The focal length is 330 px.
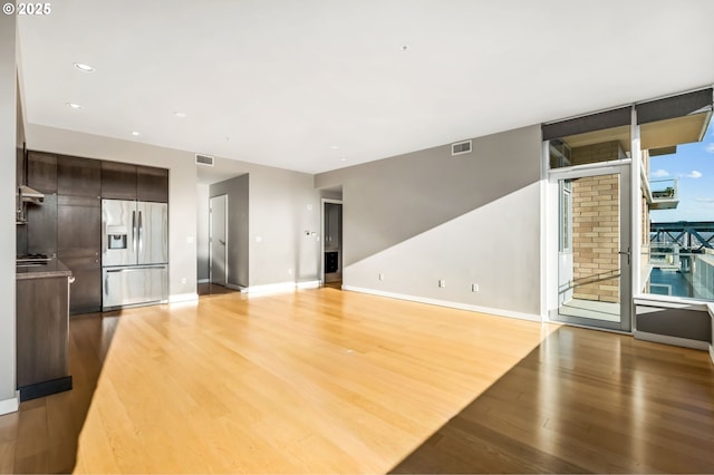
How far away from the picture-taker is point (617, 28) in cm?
262

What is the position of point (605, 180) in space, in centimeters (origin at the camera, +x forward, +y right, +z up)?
(443, 334, 77)

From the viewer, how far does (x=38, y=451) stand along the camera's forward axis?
1.93 meters

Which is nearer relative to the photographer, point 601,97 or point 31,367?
point 31,367

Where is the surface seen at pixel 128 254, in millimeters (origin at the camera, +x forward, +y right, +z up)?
(5668, -3928, -298)

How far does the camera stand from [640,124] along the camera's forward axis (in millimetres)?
4082

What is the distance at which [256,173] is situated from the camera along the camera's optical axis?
7316mm

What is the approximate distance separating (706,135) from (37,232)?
895 centimetres

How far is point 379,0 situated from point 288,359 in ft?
10.5

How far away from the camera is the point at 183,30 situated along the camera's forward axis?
105 inches

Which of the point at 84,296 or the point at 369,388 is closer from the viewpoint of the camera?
the point at 369,388

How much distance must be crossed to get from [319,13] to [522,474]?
323 centimetres

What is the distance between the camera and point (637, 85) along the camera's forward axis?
3.59 metres

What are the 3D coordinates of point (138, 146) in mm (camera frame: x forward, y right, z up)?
(5762, -3817, 1591)

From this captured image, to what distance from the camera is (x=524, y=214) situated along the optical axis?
194 inches

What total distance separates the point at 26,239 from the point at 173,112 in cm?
295

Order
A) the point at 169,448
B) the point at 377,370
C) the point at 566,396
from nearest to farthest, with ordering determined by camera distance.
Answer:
1. the point at 169,448
2. the point at 566,396
3. the point at 377,370

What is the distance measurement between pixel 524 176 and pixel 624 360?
8.84 ft

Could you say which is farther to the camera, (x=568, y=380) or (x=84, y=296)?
(x=84, y=296)

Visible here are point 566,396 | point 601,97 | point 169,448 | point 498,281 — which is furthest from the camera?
point 498,281

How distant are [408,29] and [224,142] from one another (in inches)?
163

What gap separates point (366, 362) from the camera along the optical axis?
10.8ft

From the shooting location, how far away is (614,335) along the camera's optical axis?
13.7ft
